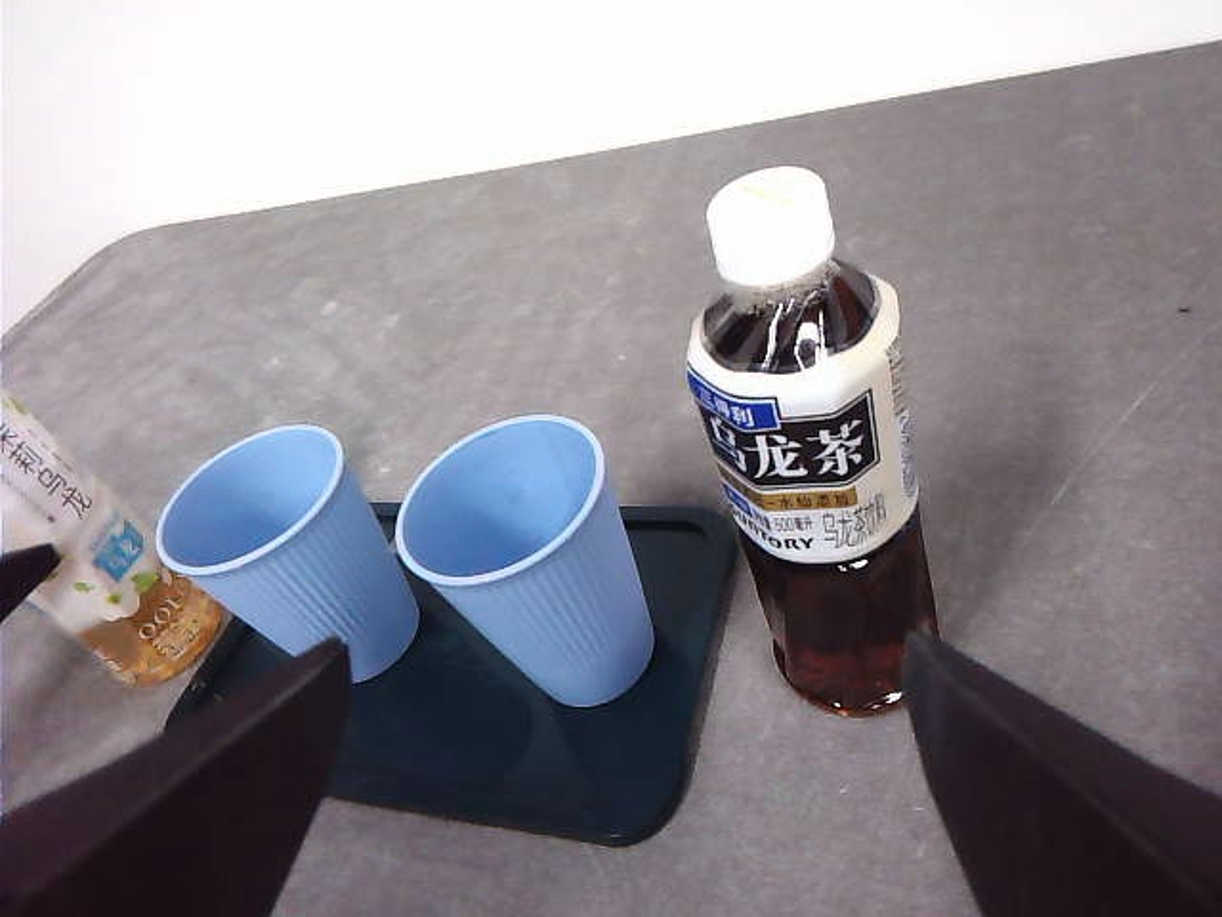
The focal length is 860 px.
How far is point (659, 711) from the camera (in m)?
0.35
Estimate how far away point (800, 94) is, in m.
0.68
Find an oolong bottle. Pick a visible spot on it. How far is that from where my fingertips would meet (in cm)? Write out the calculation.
Where the fingertips would meet: at (633, 662), depth ≈ 12.3 cm
Oolong bottle: at (812, 447), depth ≈ 23.2 cm
Forward = object depth - fingertip depth = 23.2 - 12.3 = 10.9 cm
Right of the fingertips ≈ 4.9 cm
Down from the fingertips ≈ -3.2 cm
Straight-line distance = sqrt(forward^2 + right^2 + down^2) = sqrt(10.9^2 + 4.9^2 + (-3.2)^2) = 12.4 cm
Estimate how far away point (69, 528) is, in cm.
39.8
